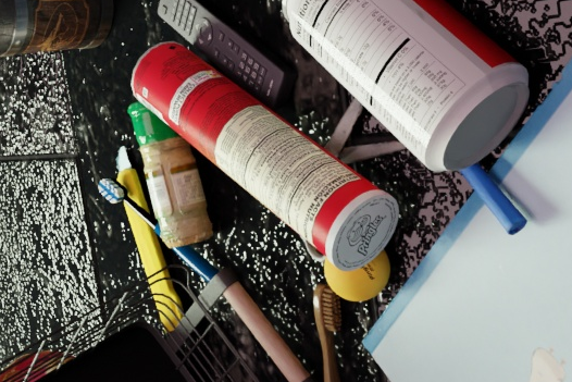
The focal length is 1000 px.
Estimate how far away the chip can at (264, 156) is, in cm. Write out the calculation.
Edges: (135, 65), (385, 247)
True size parallel to the image plane ≈ 19.7 cm
Apparent size = sqrt((385 - 135)^2 + (247 - 65)^2) = 309 px
Distance from the camera = focal length * true size / apparent size = 1000 * 19.7 / 309 = 63.8 cm
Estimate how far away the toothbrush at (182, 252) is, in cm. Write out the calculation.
Edges: (99, 181), (214, 275)
True size parallel to the image plane ≈ 11.5 cm
Apparent size = sqrt((214 - 99)^2 + (275 - 181)^2) = 149 px
Distance from the camera = focal length * true size / apparent size = 1000 * 11.5 / 149 = 77.2 cm
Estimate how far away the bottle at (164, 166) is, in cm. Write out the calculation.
Edges: (137, 101), (174, 247)
True size parallel to the image plane ≈ 11.2 cm
Apparent size = sqrt((174 - 137)^2 + (247 - 101)^2) = 151 px
Distance from the camera = focal length * true size / apparent size = 1000 * 11.2 / 151 = 74.2 cm
